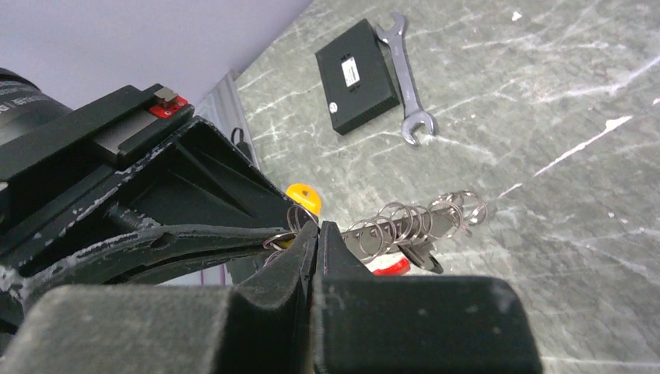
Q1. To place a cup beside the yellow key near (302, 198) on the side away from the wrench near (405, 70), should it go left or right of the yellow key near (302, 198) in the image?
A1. Left

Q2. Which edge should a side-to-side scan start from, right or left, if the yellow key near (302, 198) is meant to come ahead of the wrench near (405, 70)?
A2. Left

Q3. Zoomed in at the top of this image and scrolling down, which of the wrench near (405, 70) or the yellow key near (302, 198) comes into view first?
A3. The wrench

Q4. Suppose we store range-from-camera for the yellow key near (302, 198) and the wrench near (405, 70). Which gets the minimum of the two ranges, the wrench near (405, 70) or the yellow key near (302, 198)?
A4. The yellow key

